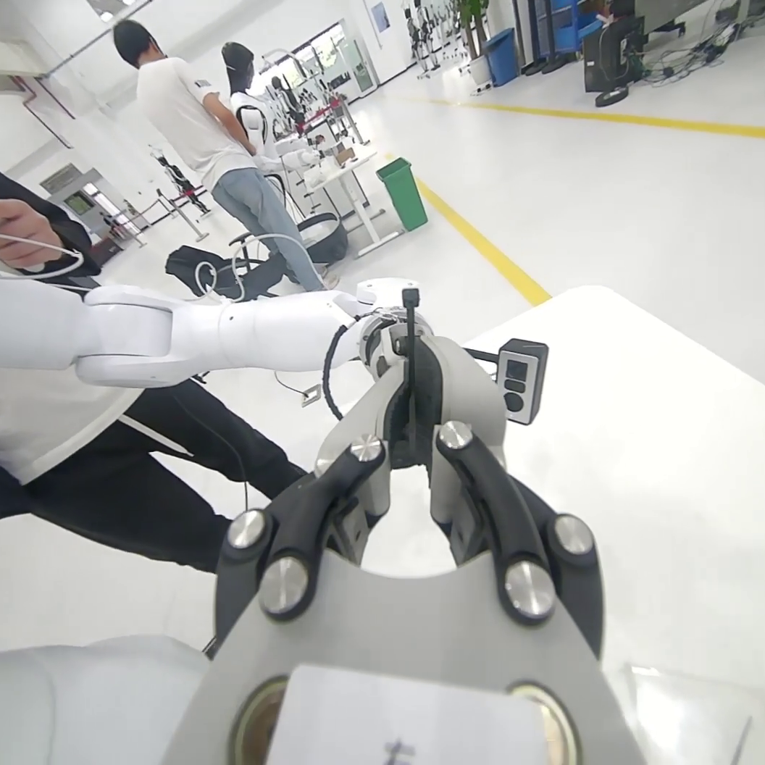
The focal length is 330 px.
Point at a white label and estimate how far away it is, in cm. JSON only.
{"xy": [338, 716], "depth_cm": 4.4}
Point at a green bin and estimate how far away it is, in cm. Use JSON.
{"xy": [396, 174], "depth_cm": 245.5}
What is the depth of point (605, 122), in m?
2.619
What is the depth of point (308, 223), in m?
2.873
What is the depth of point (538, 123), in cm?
320.8
